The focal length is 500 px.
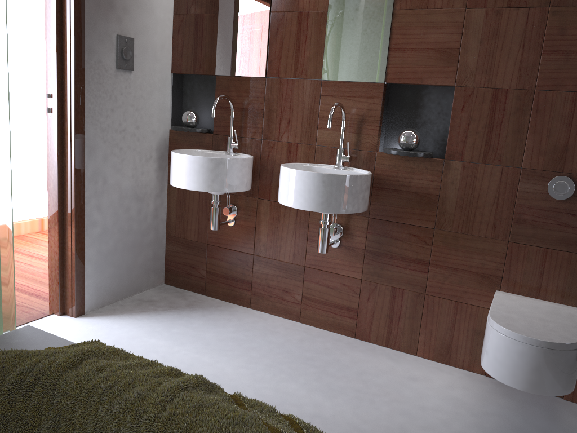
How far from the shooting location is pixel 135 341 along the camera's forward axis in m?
2.34

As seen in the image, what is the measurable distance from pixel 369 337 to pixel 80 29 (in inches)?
79.3

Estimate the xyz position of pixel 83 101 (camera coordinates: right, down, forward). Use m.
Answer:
(-0.97, -0.54, 2.36)

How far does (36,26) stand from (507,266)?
3667mm

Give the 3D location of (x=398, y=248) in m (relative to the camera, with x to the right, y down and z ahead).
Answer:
(0.52, 0.15, 2.39)

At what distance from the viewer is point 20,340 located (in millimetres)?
1323

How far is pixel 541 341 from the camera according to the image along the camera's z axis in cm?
164

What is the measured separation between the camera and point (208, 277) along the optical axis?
2942 mm

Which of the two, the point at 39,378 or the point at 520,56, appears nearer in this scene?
the point at 39,378

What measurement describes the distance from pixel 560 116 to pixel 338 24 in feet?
3.47

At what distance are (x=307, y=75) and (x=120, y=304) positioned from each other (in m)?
1.58

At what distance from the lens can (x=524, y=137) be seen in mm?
2070

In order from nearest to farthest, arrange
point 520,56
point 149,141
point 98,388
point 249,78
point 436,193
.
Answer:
point 98,388
point 520,56
point 436,193
point 249,78
point 149,141

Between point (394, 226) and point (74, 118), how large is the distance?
1589 mm

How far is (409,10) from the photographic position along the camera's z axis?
221cm

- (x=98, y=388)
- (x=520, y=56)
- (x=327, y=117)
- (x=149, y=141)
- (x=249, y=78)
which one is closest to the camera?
(x=98, y=388)

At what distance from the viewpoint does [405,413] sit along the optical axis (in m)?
1.93

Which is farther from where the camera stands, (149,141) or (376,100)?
(149,141)

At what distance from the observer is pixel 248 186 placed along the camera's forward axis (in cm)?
252

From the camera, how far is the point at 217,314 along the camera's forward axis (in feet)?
8.91

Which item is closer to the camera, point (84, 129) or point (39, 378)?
point (39, 378)

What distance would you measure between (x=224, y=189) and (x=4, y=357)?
141cm

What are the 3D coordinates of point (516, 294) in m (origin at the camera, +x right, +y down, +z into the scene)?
(0.99, 0.34, 2.16)
